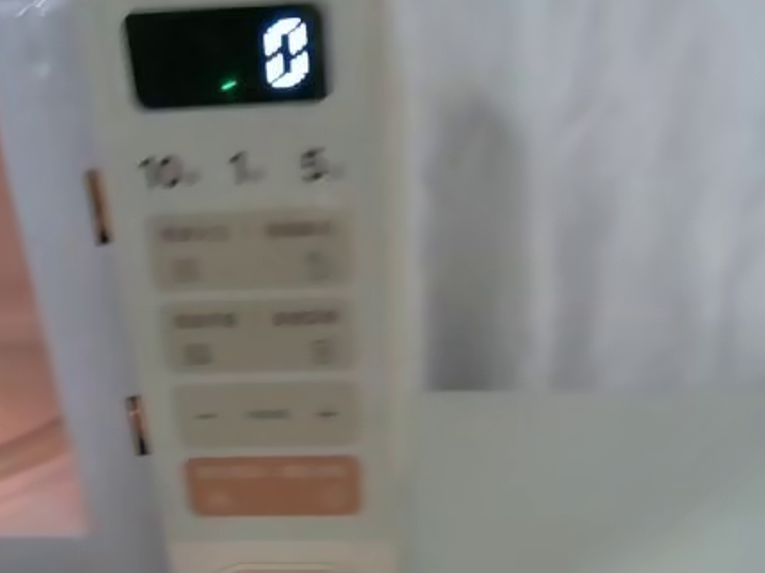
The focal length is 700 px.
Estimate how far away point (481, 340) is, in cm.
57.0
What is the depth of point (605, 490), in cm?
37.5
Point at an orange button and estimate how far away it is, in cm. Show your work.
Position in the image: (273, 486)
Endpoints: (187, 486), (360, 486)
Apparent size = 360 - 187 = 173 px
Real size ≈ 5.8 cm
Depth = focal length × real size / apparent size = 700 × 5.8 / 173 = 23.5 cm
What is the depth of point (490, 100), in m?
0.497
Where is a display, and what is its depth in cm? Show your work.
Position in the image: (223, 56)
Endpoints: (129, 62), (324, 50)
Apparent size = √((324 - 129)² + (62 - 50)²) = 195 px
Real size ≈ 5.1 cm
Depth = focal length × real size / apparent size = 700 × 5.1 / 195 = 18.3 cm
